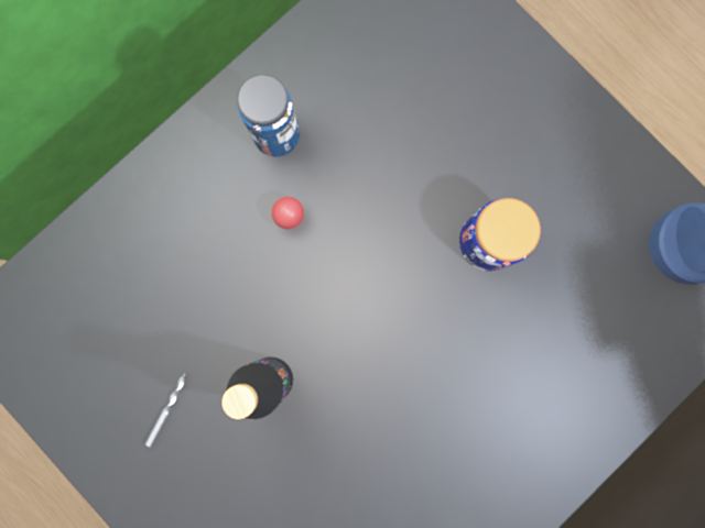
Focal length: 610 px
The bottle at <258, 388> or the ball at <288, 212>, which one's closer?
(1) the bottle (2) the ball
1
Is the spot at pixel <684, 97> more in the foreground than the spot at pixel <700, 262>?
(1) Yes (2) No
2
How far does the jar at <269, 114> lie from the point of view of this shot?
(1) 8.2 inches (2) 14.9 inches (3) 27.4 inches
3
